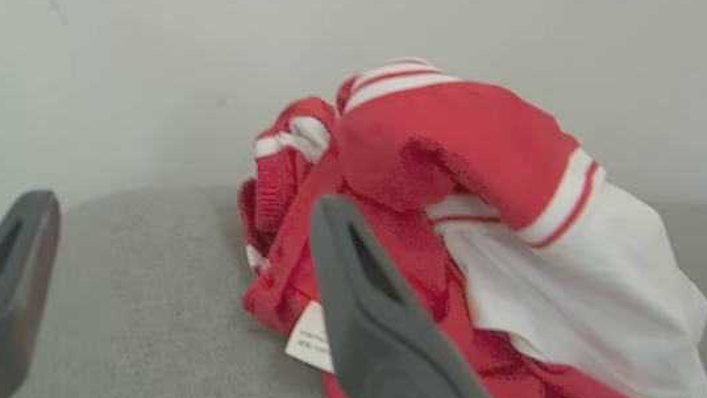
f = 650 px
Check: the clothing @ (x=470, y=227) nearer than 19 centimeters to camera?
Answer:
No
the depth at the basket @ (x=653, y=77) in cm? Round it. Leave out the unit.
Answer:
Not found
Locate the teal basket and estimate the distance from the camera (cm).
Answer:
No teal basket in view
